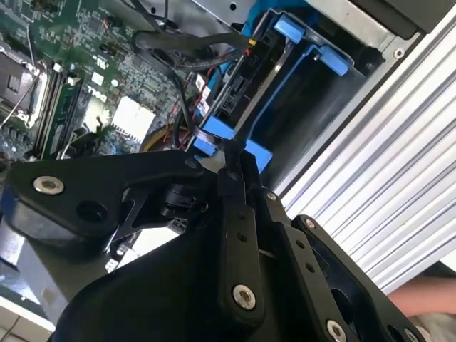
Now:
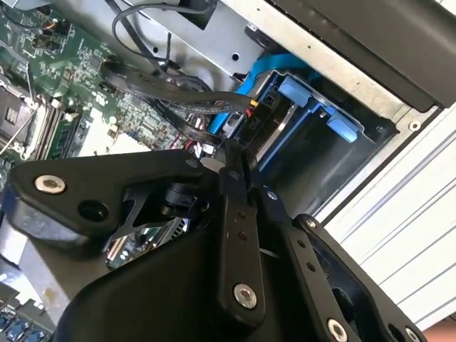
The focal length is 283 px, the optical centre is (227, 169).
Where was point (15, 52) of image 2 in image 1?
[14, 14]
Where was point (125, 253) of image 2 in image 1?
hidden
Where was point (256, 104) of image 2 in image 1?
[254, 42]
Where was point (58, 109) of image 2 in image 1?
[60, 73]
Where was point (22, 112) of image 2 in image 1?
[24, 79]
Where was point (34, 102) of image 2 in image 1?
[36, 68]
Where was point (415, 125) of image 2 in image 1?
[399, 53]
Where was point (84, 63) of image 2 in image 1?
[83, 25]
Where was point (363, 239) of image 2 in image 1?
[358, 192]
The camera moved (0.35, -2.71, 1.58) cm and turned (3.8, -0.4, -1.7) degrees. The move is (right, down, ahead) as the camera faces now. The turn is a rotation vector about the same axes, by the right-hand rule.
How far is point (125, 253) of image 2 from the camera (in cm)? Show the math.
Same point in image 1: hidden, so can't triangulate
Depth by eye ≈ 38.4 cm
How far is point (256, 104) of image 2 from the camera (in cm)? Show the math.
Same point in image 1: (254, 42)
Lens distortion: small
Corrected for the turn = (254, 42) rotated by (-3.8, 0.4, 1.7) degrees = (259, 65)
Disparity in y = 65 - 104 = -39 px
Pixels from centre = 65 - 169 = -104 px
Depth = (focal length × move down - pixels from centre × move ahead) / disparity = (283 × (-2.71) - (-104) × 1.58) / (-39) = (-766.93 - (-164.32)) / (-39) = -602.61 / (-39) = 15.5 cm
